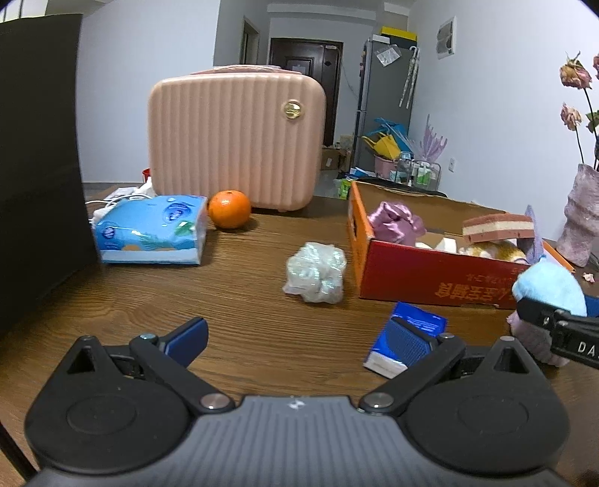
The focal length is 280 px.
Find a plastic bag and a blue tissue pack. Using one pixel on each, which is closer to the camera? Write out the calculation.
Plastic bag: at (315, 271), depth ≈ 26.5 cm
Blue tissue pack: at (161, 229), depth ≈ 29.4 cm
Compare the depths: 26.5 < 29.4
Answer: plastic bag
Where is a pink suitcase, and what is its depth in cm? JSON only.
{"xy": [246, 129], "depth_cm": 40.2}
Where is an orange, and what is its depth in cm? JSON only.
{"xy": [229, 208], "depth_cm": 38.9}
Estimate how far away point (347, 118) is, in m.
4.234
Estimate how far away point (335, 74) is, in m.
3.882
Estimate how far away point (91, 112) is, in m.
2.289
